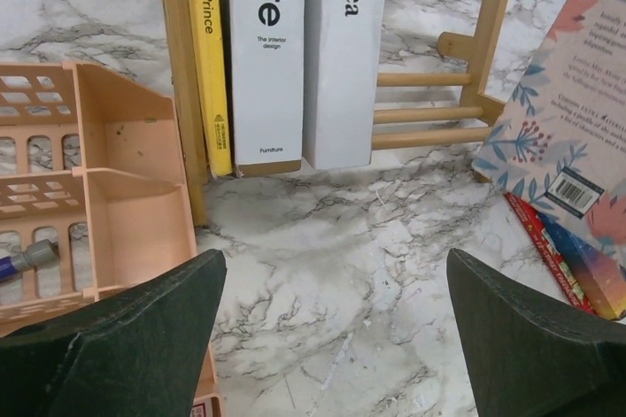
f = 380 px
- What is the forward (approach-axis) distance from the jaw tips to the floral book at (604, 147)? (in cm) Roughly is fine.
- 8 centimeters
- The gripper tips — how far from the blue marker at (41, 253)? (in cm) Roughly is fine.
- 27 centimeters
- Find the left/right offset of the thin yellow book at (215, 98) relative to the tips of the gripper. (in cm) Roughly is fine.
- Left 7 centimeters
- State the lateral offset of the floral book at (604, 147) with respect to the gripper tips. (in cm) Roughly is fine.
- Right 15 centimeters
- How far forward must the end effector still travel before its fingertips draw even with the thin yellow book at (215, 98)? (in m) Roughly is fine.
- 0.11 meters
